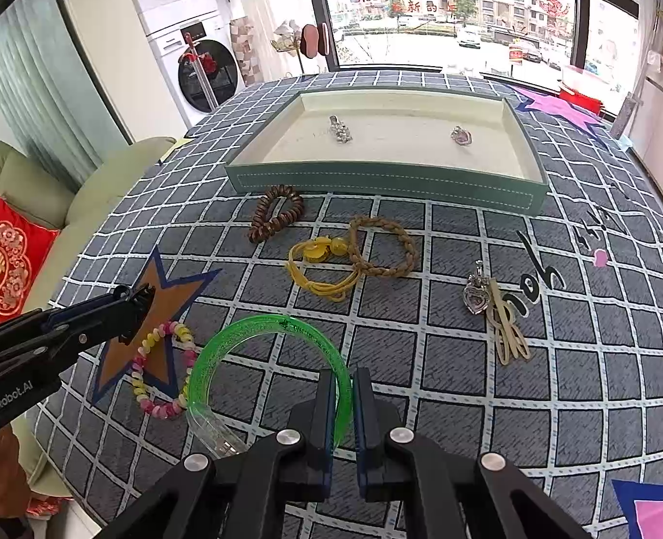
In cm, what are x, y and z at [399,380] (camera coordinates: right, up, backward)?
(3.7, -6.0, -15.2)

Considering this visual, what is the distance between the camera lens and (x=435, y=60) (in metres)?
1.609

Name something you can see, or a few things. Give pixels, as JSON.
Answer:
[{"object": "green bangle", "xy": [271, 356]}]

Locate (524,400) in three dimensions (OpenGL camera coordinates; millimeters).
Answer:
(107, -69, -129)

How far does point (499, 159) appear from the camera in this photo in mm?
260

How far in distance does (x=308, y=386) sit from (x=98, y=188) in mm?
858

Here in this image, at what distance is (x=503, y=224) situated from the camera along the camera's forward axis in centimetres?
20.7

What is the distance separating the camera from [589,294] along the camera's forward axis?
156mm

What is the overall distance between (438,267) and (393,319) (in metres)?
0.051

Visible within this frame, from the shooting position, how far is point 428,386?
14.7 cm

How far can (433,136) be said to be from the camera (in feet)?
0.976

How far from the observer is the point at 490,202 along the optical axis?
21.5cm

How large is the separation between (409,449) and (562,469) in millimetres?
128

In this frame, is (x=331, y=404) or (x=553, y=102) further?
(x=553, y=102)

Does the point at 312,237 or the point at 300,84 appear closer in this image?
the point at 312,237

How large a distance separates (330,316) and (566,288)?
0.169 metres

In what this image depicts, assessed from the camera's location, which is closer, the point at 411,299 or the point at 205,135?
the point at 411,299

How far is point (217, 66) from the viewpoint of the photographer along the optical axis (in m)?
1.436
